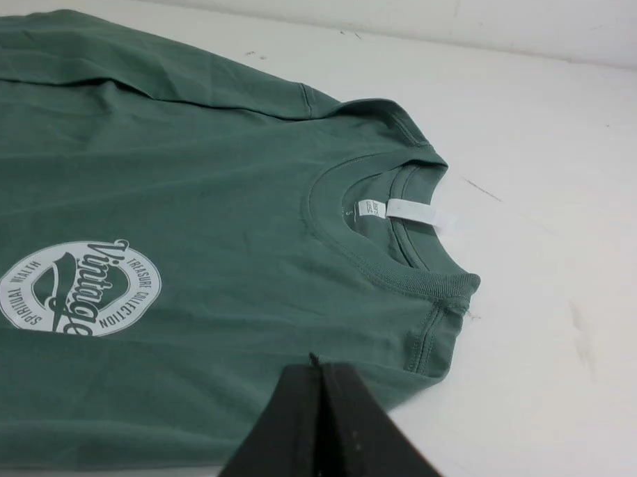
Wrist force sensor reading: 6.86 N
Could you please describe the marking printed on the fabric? It is a white circular emblem with the word "Vintage" across it and smaller lettering around the ring.
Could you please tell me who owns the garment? Sorry, the photo can't show that.
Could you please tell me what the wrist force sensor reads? It reads 6.86 N.
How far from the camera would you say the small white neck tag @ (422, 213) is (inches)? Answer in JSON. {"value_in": 17.4}
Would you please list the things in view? I can see a dark green shirt with white tags at its neck, a white surface beneath it, and the dark tip of a gripper.
